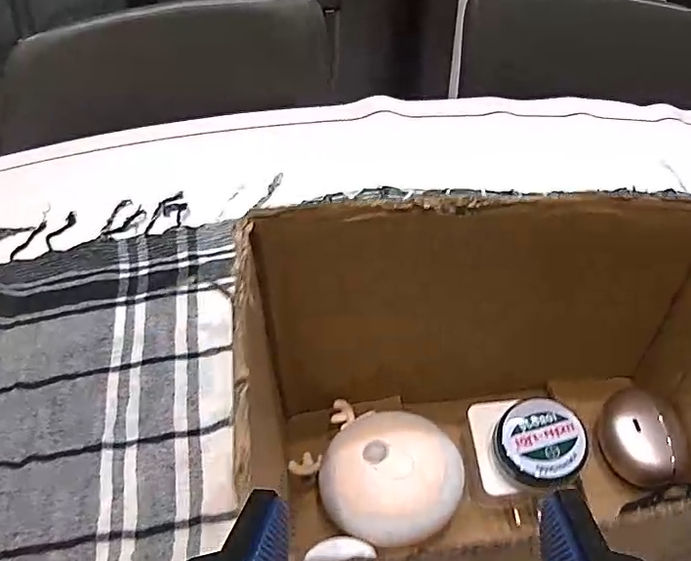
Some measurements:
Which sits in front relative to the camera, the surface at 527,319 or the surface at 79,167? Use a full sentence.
Comparing how far the surface at 527,319 and the surface at 79,167 are from the camera, the nearer is the surface at 527,319.
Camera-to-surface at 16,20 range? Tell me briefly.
The surface at 16,20 is at a depth of 129.0 cm.
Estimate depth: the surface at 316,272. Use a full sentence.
In this image, the depth of the surface at 316,272 is roughly 26.3 cm.
